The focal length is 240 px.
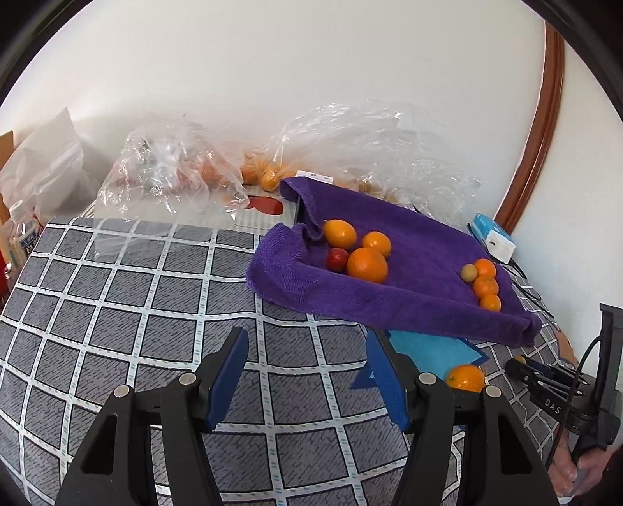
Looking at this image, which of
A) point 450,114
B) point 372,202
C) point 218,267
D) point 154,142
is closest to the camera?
point 218,267

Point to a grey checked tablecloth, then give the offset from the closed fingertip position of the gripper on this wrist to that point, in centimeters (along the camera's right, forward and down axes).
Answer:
(116, 304), offset (-14.3, 0.5, -0.9)

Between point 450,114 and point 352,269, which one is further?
point 450,114

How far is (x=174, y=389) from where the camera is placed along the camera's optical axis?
0.212ft

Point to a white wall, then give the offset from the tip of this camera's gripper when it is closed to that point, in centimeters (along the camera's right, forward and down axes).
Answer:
(272, 78), offset (-6.1, 18.3, -36.8)

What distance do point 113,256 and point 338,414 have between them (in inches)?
8.68

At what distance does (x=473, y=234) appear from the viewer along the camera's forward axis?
18.77 inches

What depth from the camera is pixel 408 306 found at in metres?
0.182

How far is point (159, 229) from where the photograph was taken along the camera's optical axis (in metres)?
0.196

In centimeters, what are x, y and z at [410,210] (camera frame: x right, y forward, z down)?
(16.3, 34.8, -9.4)

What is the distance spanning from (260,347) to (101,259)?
0.540 ft

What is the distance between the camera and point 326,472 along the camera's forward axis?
96mm

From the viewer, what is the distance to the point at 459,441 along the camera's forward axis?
11.6cm

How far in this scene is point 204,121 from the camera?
1.113 ft

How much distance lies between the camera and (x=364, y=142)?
0.375 meters

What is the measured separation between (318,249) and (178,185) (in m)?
0.171

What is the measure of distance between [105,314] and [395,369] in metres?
0.186

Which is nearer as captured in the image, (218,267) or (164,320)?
(164,320)

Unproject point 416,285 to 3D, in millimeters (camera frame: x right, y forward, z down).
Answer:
(121, 249, 17)
